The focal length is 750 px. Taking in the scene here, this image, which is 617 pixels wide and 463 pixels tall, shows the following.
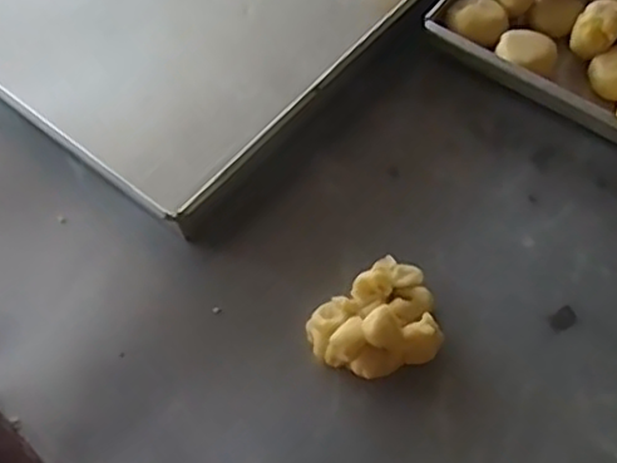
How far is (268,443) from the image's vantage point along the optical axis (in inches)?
15.60

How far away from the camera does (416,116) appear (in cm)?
48.9

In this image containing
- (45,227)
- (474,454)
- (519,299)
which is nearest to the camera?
(474,454)

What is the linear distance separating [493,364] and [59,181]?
0.963 feet

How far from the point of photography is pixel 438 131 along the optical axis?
1.593 feet

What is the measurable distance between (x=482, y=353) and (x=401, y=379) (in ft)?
0.16

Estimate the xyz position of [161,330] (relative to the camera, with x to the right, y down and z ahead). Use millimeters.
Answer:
(-83, 56, 429)

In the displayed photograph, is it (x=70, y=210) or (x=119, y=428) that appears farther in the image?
(x=70, y=210)

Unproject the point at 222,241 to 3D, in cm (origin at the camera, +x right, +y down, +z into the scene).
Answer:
(-5.2, 0.6, 45.6)

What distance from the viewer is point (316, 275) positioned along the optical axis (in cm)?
44.1

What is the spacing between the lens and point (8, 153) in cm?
50.1

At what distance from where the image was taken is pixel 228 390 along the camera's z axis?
0.41m

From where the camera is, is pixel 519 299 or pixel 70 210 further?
pixel 70 210

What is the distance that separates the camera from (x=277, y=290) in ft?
1.44

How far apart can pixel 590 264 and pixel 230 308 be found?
0.21 metres

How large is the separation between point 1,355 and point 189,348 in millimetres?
104

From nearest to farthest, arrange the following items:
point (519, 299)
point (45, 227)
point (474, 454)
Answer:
point (474, 454)
point (519, 299)
point (45, 227)

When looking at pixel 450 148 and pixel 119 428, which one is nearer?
pixel 119 428

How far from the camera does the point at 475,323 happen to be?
42.2 centimetres

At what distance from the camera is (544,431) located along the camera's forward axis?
15.40 inches

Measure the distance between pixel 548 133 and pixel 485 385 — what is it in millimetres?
177

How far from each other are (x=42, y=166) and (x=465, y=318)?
11.31 inches

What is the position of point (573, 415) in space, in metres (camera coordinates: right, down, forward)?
(0.142, 0.098, 0.394)
